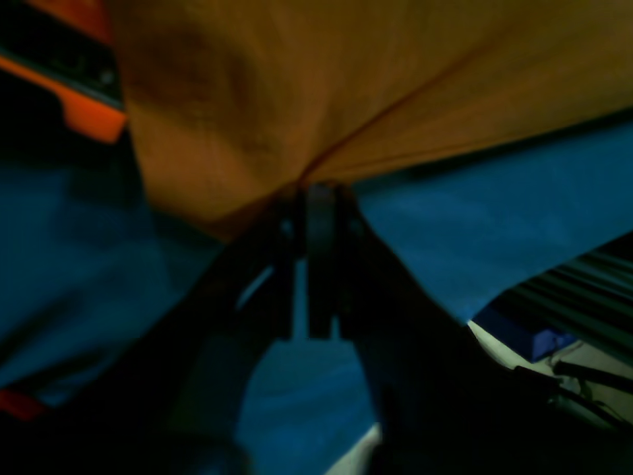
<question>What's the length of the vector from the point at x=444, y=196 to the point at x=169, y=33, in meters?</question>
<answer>0.113 meters</answer>
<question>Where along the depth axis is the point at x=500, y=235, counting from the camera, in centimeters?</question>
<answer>17.0 centimeters</answer>
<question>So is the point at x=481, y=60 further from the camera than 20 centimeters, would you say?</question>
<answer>no</answer>
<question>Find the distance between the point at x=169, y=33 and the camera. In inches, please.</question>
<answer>3.3 inches</answer>
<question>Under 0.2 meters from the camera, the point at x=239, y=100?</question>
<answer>yes</answer>
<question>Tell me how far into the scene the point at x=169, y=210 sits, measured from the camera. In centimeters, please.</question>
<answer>10.0 centimeters</answer>
